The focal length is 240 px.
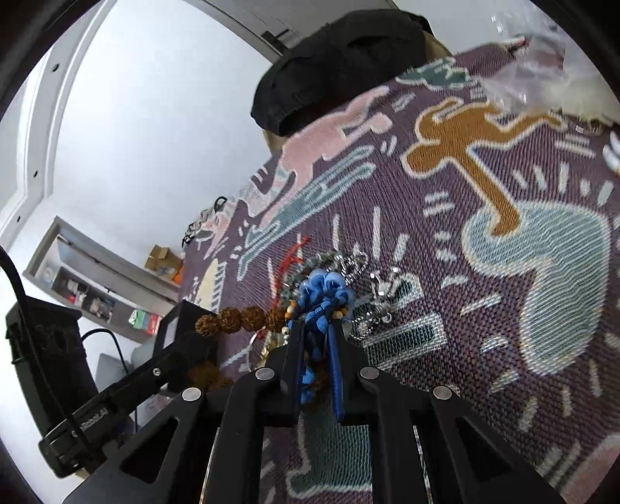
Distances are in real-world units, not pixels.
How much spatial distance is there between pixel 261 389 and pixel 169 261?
2.648m

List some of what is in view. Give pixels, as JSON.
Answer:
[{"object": "silver chain", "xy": [382, 295]}, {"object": "strand", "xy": [233, 320]}, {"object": "blue bead bracelet", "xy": [324, 289]}]

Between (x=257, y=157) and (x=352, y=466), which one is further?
(x=257, y=157)

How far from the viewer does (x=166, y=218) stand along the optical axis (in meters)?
1.921

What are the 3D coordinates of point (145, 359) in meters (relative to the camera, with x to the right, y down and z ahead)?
(-1.200, 0.655, 1.291)

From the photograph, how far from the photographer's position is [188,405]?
0.193ft

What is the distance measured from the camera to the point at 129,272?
7.139 ft

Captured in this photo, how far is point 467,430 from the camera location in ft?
0.158

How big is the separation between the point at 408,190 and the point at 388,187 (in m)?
0.022

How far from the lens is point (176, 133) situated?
132.4 centimetres

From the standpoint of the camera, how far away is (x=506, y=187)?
0.120 m

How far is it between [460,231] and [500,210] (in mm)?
34

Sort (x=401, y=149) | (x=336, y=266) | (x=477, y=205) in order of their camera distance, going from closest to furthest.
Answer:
1. (x=477, y=205)
2. (x=336, y=266)
3. (x=401, y=149)

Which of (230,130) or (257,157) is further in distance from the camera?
(257,157)

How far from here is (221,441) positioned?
0.150 feet

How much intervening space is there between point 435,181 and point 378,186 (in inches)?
2.26

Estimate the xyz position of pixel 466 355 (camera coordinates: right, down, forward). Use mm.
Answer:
(82, 48, 103)

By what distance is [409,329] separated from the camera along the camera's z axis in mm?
133
